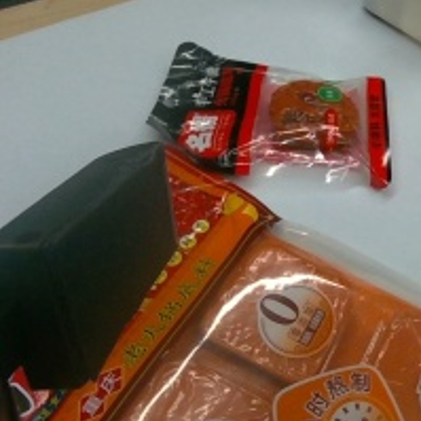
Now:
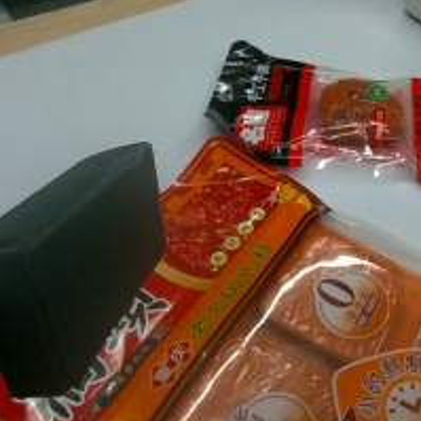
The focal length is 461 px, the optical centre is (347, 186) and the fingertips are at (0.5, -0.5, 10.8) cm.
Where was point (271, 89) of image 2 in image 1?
[220, 93]
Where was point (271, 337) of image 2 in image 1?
[210, 360]
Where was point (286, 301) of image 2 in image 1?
[227, 320]
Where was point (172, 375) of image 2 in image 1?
[101, 406]
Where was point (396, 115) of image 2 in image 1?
[349, 117]
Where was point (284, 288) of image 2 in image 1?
[225, 307]
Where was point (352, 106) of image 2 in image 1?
[303, 110]
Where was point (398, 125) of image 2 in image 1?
[351, 128]
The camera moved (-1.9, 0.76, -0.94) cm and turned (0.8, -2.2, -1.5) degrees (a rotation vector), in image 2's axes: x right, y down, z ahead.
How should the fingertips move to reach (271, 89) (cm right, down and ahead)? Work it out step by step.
Same point in image 1: (220, 93)
Lens distortion: small
Corrected for the turn = (220, 93) rotated by (-0.8, 2.2, 1.5) degrees = (242, 98)
Parallax in x = 242 − 271 = -29 px
Pixels from centre = 242 − 347 = -105 px
Depth = (focal length × move right − pixels from centre × move ahead) ÷ parallax = (461 × (-1.9) − (-105) × (-0.94)) ÷ (-29) = (-875.9 − 98.7) ÷ (-29) = -974.6 ÷ (-29) = 33.6 cm
Right of the camera = (x − centre x) × depth ÷ focal length = (271 − 347) × 33.6 ÷ 461 = -5.5 cm
Down from the camera = (y − centre y) × depth ÷ focal length = (89 − 186) × 33.6 ÷ 461 = -7.1 cm
Offset = (right, down, depth) − fingertips = (-5.5, -7.1, 33.6) − (0.5, -0.5, 10.8) = (-6.0, -6.6, 22.8) cm
Would closing now pinch that exact spot? no
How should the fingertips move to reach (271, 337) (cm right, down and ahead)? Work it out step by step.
Same point in image 1: (210, 360)
Lens distortion: small
Corrected for the turn = (210, 360) rotated by (-0.8, 2.2, 1.5) degrees = (224, 362)
Parallax in x = 224 − 271 = -47 px
Pixels from centre = 224 − 347 = -123 px
Depth = (focal length × move right − pixels from centre × move ahead) ÷ parallax = (461 × (-1.9) − (-123) × (-0.94)) ÷ (-47) = (-875.9 − 115.62) ÷ (-47) = -991.52 ÷ (-47) = 21.1 cm
Right of the camera = (x − centre x) × depth ÷ focal length = (271 − 347) × 21.1 ÷ 461 = -3.5 cm
Down from the camera = (y − centre y) × depth ÷ focal length = (337 − 186) × 21.1 ÷ 461 = 6.9 cm
Offset = (right, down, depth) − fingertips = (-3.5, 6.9, 21.1) − (0.5, -0.5, 10.8) = (-4.0, 7.4, 10.3) cm
Would closing now pinch that exact spot? no
